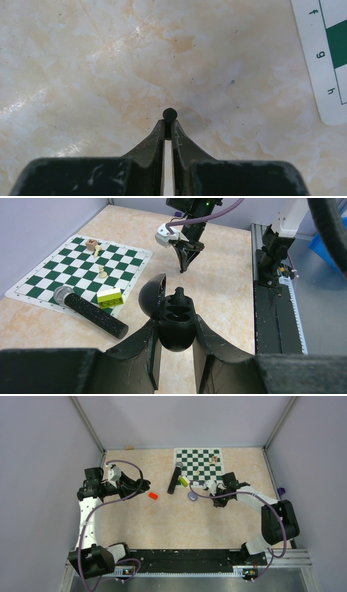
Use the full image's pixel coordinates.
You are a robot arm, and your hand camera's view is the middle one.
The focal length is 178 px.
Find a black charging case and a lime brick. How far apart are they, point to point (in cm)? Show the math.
Black charging case: pixel (177, 339), depth ≈ 10.3 cm
Lime brick: pixel (110, 297), depth ≈ 48.1 cm
Difference across the image ≈ 18.3 cm
Depth difference = 48.1 - 10.3 = 37.8 cm
Distance = √(difference across the image² + depth difference²) = √(18.3² + 37.8²) = 42.0 cm
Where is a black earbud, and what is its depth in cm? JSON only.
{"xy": [178, 294], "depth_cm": 13.3}
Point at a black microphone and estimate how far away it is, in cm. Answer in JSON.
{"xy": [90, 312], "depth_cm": 44.3}
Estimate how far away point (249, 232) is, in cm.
80.1
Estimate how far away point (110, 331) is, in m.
0.42
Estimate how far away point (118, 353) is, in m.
0.07
